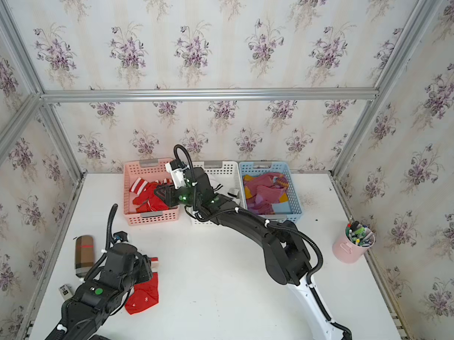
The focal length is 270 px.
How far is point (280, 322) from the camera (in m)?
0.83
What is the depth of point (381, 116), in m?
0.98
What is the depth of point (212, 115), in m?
1.06
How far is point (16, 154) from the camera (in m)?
0.86
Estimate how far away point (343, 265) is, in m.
0.94
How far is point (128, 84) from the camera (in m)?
0.96
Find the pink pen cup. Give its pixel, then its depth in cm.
(350, 247), 87.7 cm
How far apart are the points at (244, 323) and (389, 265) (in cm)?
55.7
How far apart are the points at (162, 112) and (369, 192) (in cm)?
86.1
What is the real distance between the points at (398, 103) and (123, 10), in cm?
92.1
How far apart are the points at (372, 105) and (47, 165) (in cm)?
122.1
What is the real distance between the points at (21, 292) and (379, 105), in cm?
137.9
